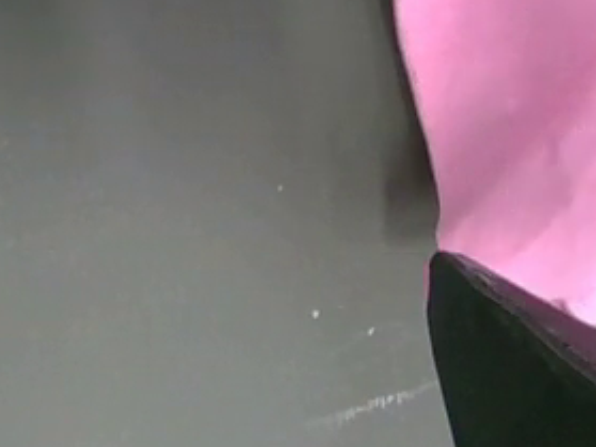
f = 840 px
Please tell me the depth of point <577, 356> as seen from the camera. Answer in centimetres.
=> 10.2 centimetres, roughly.
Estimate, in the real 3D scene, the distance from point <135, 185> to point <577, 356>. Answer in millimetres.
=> Straight line: 144 millimetres.
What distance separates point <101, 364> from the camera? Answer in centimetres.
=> Its depth is about 24.2 centimetres.
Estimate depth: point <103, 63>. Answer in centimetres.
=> Somewhere near 20.5 centimetres.
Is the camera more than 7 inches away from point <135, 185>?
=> yes
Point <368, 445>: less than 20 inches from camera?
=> yes
